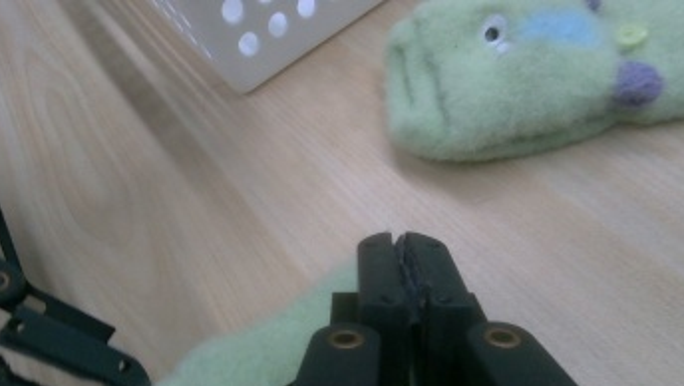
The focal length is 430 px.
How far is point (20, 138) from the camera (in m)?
0.216
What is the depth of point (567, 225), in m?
0.137
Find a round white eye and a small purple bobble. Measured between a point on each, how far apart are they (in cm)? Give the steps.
Round white eye: at (494, 30), depth ~ 14.7 cm
Small purple bobble: at (641, 82), depth ~ 13.2 cm
Offset in the image plane ~ 4.7 cm
Depth offset = 14.7 - 13.2 = 1.5 cm
Distance = sqrt(offset in the image plane**2 + depth offset**2) = sqrt(4.7**2 + 1.5**2) = 4.9 cm
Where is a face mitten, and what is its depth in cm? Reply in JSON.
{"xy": [519, 74], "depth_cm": 13.6}
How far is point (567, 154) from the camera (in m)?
0.148
